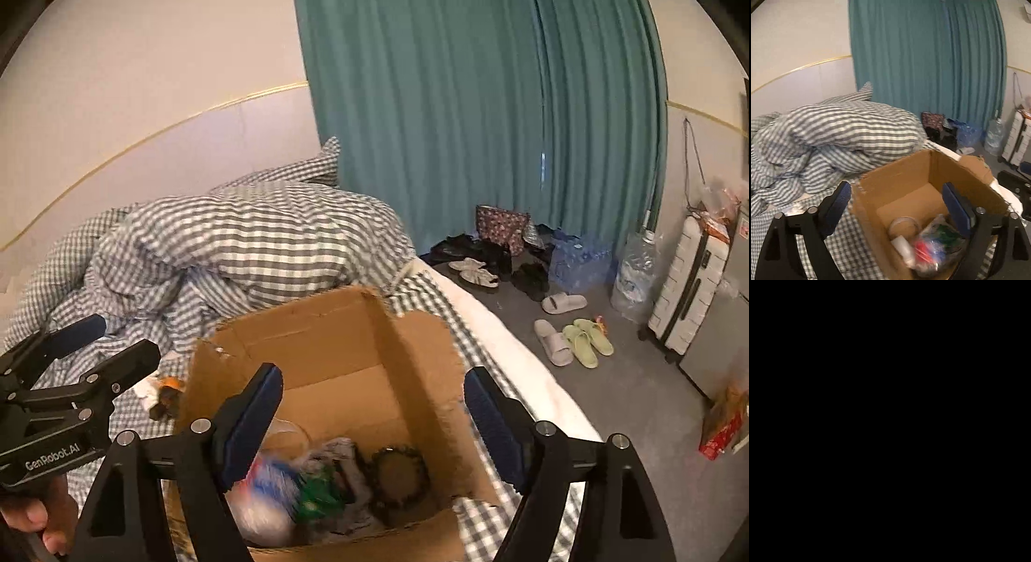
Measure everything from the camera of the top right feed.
Q1. which one closer to camera, the surface at (x=881, y=198) or the white tube located at (x=903, y=247)?
A1. white tube located at (x=903, y=247)

Q2. depth of the open cardboard box located at (x=901, y=172)
(in mm) Number only.
A2. 360

Q3. I'd like the distance from the camera to the crumpled checked duvet located at (x=814, y=137). (in mm) Number only.
A3. 345

Q4. What's the distance between the surface at (x=984, y=52) and the open cardboard box located at (x=901, y=172)? (in mm) Number only.
A4. 2091

Q5. Report the depth value at the surface at (x=880, y=178). (in mm) Number only.
A5. 334

Q6. what depth is the surface at (x=917, y=60) at
(in mm) Number only.
A6. 1521

Q7. Which is the more faraway one, the surface at (x=945, y=100) or the surface at (x=863, y=76)?
A7. surface at (x=945, y=100)

Q8. So how far away from us is the surface at (x=984, y=52) in this picture? (in mm) Number only.
A8. 1239

